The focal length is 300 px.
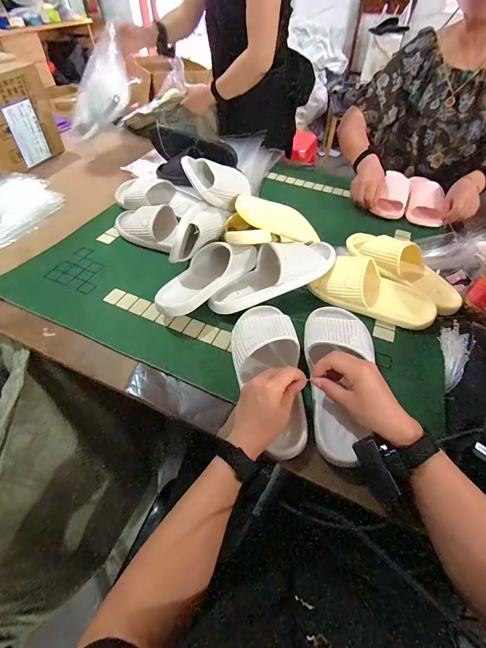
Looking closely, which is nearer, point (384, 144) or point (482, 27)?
point (482, 27)

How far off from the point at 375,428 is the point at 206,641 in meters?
0.288

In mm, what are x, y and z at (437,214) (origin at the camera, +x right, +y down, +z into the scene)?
(509, -286, 794)

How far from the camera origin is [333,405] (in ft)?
1.480

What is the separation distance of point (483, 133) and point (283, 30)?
64.3 cm

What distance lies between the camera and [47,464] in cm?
54.4

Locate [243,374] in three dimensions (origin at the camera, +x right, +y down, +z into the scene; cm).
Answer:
(0.0, 8.0, 48.5)

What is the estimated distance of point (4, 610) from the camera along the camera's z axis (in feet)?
1.296

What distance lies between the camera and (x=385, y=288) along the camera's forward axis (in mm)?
614

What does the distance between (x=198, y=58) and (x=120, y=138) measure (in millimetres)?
1158

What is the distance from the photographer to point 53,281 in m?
0.624

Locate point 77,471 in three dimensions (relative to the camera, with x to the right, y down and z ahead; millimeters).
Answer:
(-322, 287, 591)

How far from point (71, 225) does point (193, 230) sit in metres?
0.419

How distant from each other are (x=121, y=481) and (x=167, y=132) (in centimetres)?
90.0

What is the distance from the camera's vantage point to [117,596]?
290mm

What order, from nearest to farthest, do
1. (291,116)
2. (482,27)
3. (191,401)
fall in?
(191,401) → (482,27) → (291,116)

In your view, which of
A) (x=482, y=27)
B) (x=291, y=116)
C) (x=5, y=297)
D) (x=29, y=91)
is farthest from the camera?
(x=291, y=116)

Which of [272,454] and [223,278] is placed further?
[223,278]

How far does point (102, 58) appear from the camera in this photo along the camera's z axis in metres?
0.854

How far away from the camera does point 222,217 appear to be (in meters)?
0.615

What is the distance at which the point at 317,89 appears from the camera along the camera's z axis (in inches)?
91.33

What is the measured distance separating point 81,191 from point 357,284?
0.806 m

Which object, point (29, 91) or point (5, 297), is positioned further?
point (29, 91)
